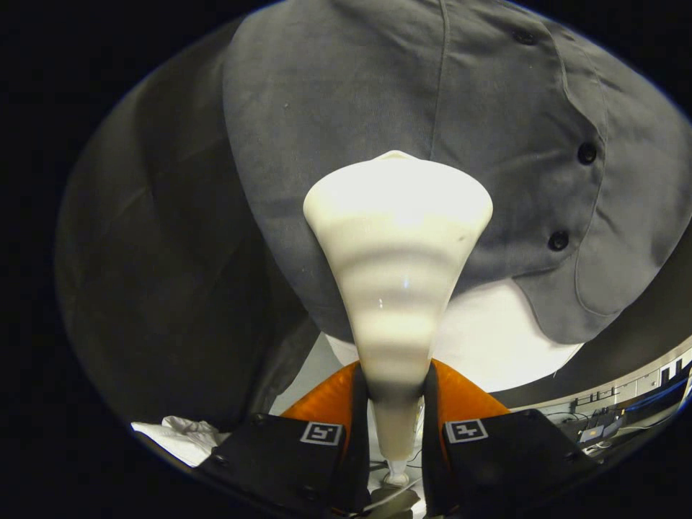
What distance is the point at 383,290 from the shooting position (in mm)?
117

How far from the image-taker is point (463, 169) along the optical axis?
118 millimetres

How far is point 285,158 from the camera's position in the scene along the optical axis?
15.2cm

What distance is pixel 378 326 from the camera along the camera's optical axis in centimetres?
11.5

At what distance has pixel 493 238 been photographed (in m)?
0.130

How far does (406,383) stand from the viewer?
104mm

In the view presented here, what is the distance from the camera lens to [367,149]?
0.133 meters

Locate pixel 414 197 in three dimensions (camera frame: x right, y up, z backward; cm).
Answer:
(3.4, 3.7, -11.2)

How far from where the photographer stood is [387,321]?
0.114 meters

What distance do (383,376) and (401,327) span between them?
33 mm

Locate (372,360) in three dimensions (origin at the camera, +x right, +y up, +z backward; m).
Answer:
(0.012, -0.062, -0.113)

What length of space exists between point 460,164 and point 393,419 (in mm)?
183
